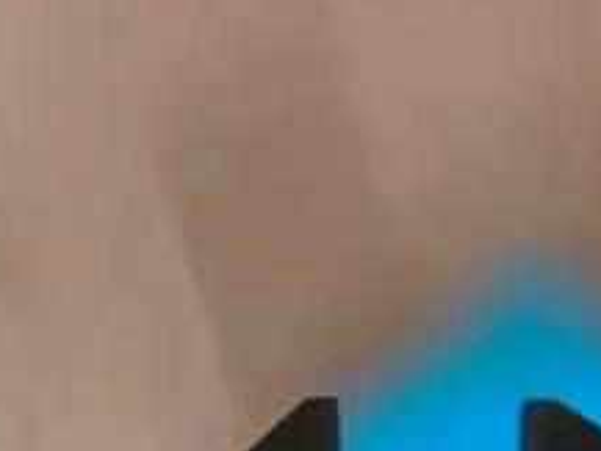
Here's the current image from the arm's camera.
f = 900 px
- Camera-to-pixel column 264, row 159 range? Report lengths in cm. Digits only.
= 19.5
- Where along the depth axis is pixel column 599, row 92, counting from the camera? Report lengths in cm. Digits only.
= 17.1
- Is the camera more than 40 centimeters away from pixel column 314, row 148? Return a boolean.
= False
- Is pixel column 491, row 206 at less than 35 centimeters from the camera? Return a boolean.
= True
